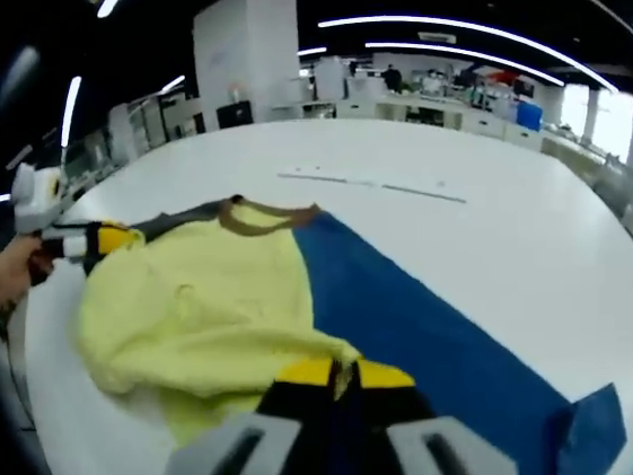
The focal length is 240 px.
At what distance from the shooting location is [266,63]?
2277 millimetres

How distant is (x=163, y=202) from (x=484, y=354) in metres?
0.51

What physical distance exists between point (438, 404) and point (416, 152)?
45.2 cm

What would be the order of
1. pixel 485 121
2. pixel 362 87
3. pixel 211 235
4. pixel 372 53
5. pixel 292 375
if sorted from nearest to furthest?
pixel 292 375
pixel 211 235
pixel 485 121
pixel 362 87
pixel 372 53

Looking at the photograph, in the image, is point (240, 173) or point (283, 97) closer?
point (240, 173)

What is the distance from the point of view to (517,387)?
83 mm

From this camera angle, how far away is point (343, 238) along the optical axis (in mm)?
221

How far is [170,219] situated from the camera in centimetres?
30.2

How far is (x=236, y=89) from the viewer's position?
2322 millimetres

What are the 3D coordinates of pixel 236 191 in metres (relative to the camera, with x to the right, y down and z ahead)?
(-0.130, -0.075, 0.362)

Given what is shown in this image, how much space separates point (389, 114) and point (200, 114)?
2645 mm

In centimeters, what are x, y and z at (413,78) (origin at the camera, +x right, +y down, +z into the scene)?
(217.3, -382.9, 434.1)

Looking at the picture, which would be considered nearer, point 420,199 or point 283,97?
point 420,199

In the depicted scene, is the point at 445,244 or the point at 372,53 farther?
the point at 372,53

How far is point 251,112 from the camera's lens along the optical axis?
240.1 centimetres

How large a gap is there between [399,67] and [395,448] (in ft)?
20.92

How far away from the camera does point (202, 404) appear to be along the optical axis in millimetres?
101

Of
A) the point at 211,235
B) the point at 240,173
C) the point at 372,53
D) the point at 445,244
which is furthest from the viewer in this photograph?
the point at 372,53

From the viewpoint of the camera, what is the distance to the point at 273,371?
11.0 centimetres

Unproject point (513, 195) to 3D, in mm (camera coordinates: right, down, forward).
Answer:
(303, -70, 269)

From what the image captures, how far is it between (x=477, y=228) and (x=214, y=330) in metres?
0.26

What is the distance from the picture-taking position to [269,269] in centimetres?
19.8

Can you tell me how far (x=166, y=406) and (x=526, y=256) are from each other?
32.8 centimetres
